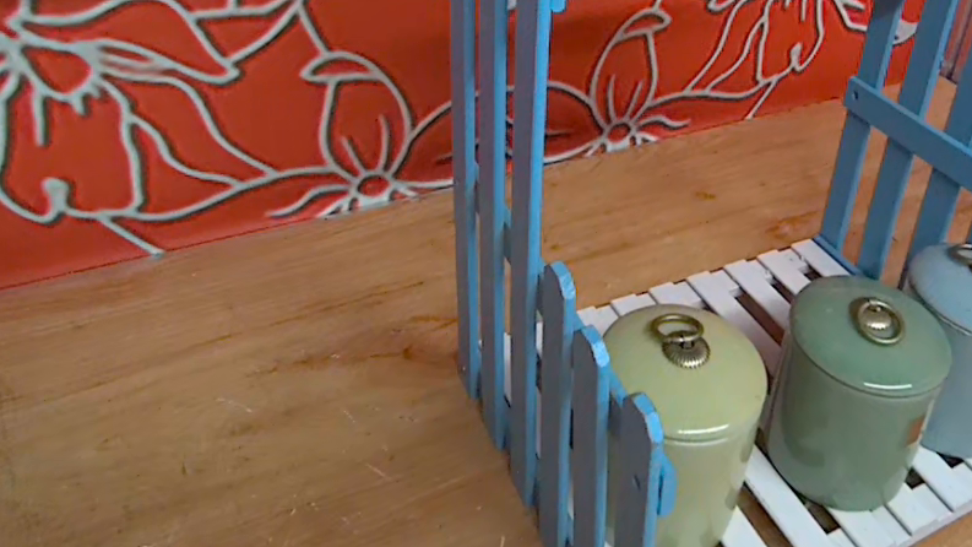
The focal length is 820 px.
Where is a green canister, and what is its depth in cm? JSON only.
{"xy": [865, 369], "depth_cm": 39.0}
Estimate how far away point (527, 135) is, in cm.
32.8
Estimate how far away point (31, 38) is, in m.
0.504
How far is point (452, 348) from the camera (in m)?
0.521
